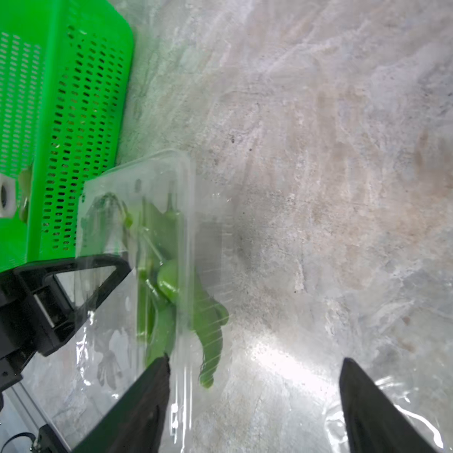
the green basket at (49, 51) side-to-side offset from the fingertips: left 0.20 m
the green basket offset above or below gripper aim (wrist camera): up 0.12 m
